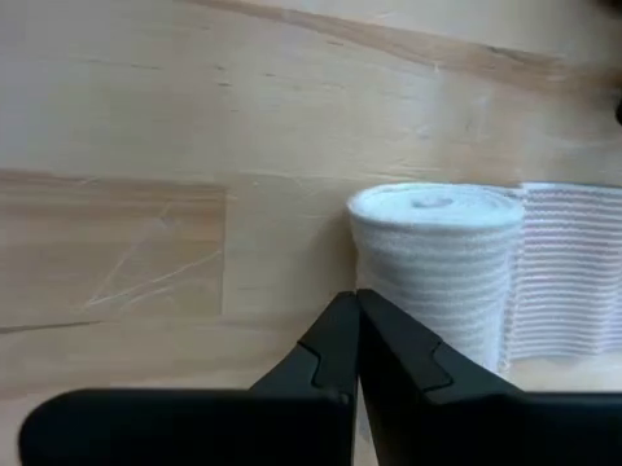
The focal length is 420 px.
1. Distance between the point at (311, 290) and the point at (390, 97) please
Report lengths in cm. Leave out the unit.
6.5
2. In three-dimensional space, how far apart are the point at (139, 282) and the point at (259, 206) in cm? Leave out the unit.
4.1
3. Please report the distance between the lens and the point at (139, 282). Report lengths in cm. Leave out the unit.
12.1
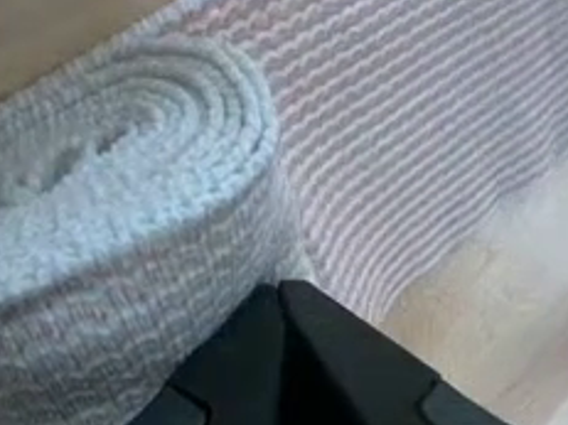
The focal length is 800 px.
4. Distance between the point at (175, 183) and the point at (347, 386) please
Report lengths in cm. Leave out the unit.
3.0
5. In three-dimensional space, how far apart are the point at (57, 192) and the point at (114, 413) in cm? Leave out the unit.
2.6
6. Please report the distance between the lens and the point at (414, 391). Report lengths in cm. Leave out the unit.
7.4
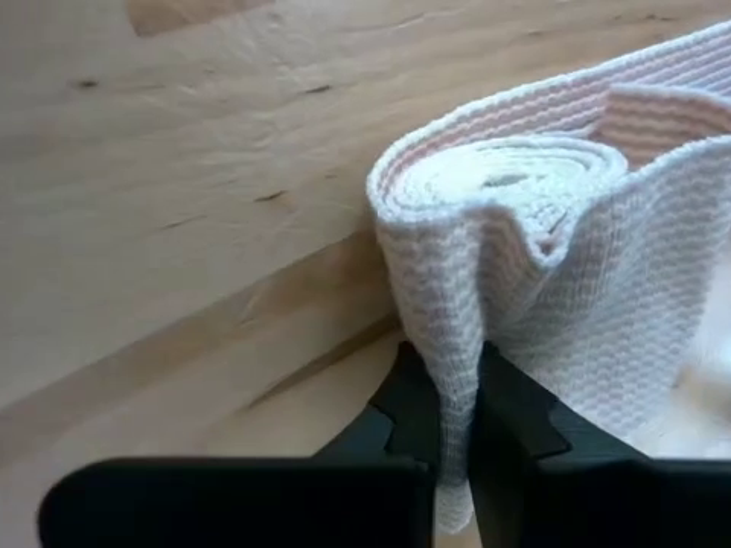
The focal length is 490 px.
7. Distance between the point at (34, 367) and the point at (142, 142) please
Report lengths in cm. Leave out the unit.
4.0
8. In three-dimensional space, how far apart are the point at (255, 323) and the point at (431, 177) in cm? Leave out the unit.
4.4
9. Please report the distance between the lens and the point at (47, 478). Report lengths in cm. Leave out the unit.
8.8
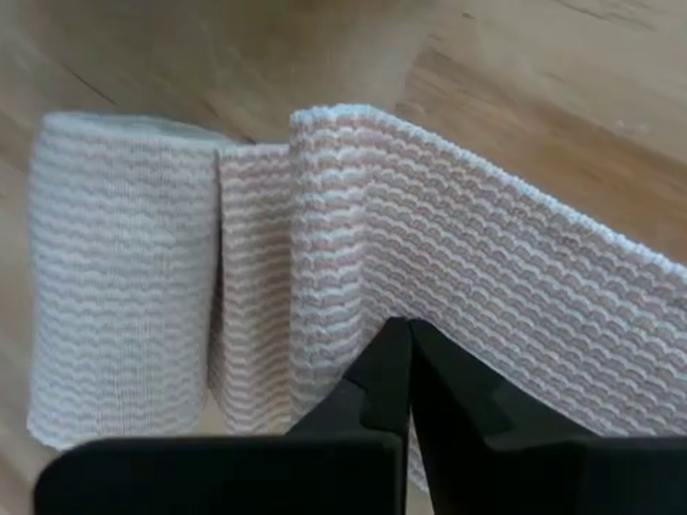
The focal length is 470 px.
10. Distance between the point at (375, 83) and the point at (673, 103) please
Report lengths in cm. Leave out the unit.
5.9
11. In three-dimensional space, how far apart are the point at (524, 226) and the point at (193, 248) in cm? Leave out the unit.
7.3
12. Please report the distance between the lens and the point at (375, 83). Report lengths in cm. Leave out the unit.
10.6
